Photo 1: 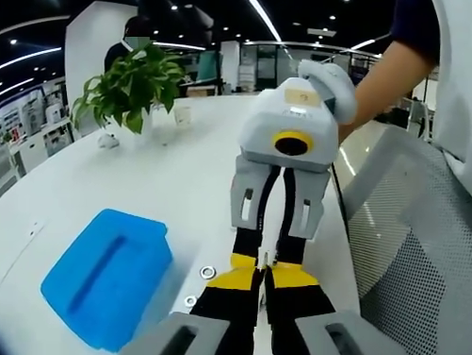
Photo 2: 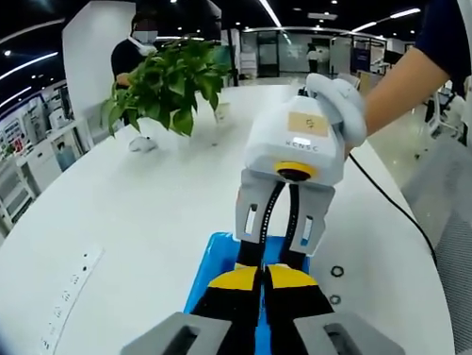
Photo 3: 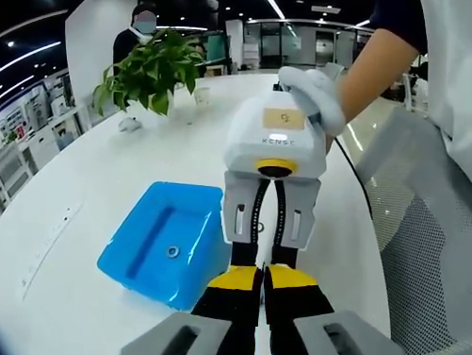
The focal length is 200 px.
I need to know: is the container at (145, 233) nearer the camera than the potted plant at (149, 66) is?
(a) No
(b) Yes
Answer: b
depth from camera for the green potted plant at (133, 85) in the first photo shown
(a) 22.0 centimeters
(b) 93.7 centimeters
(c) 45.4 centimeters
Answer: c
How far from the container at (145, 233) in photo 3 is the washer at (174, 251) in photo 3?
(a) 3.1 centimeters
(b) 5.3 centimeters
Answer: b
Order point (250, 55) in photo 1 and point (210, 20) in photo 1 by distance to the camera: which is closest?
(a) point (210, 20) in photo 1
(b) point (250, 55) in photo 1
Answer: a
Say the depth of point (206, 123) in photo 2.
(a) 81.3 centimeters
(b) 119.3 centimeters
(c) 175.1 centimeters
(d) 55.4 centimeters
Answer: a
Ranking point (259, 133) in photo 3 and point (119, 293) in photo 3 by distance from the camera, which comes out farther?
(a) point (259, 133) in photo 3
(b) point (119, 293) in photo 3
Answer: b
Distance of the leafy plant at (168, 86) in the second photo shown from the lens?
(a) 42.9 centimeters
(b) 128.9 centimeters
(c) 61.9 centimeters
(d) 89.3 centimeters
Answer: a
